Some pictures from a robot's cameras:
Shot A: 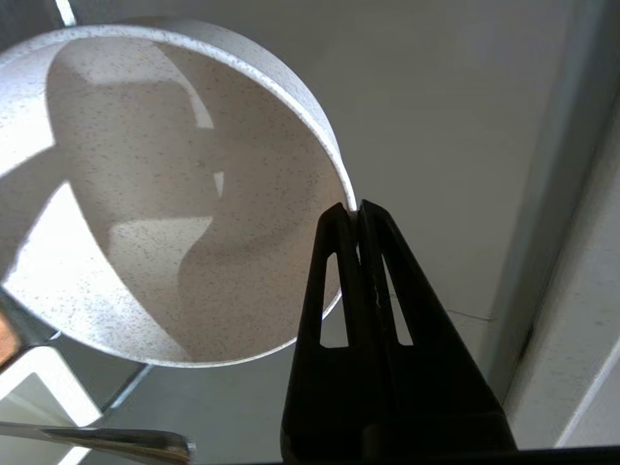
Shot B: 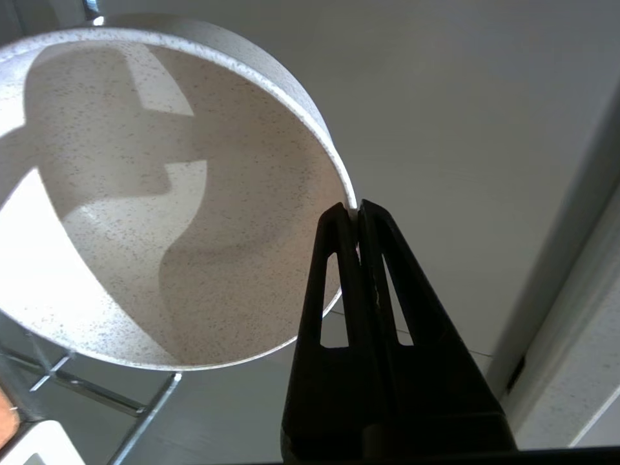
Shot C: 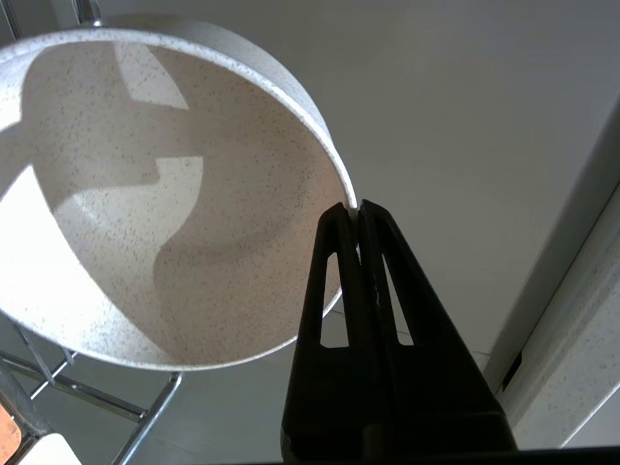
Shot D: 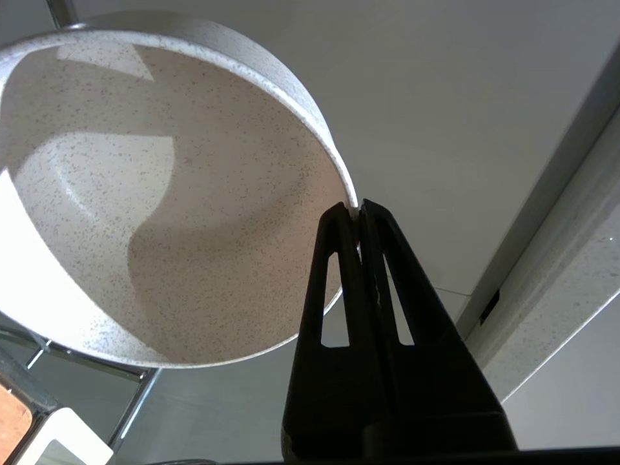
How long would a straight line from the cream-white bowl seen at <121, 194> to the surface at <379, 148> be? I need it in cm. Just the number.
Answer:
14.9
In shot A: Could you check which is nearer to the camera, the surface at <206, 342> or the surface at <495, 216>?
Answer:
surface at <206, 342>
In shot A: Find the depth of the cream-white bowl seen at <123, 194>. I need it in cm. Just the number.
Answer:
16.3
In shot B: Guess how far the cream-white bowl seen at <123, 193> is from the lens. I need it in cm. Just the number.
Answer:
16.2
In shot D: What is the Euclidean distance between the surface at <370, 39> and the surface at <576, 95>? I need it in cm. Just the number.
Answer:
10.5
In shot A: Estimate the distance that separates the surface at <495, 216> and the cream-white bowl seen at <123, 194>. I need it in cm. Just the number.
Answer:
20.9
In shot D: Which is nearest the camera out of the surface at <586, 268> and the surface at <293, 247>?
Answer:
surface at <293, 247>
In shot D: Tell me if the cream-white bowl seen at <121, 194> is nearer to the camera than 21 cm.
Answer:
yes
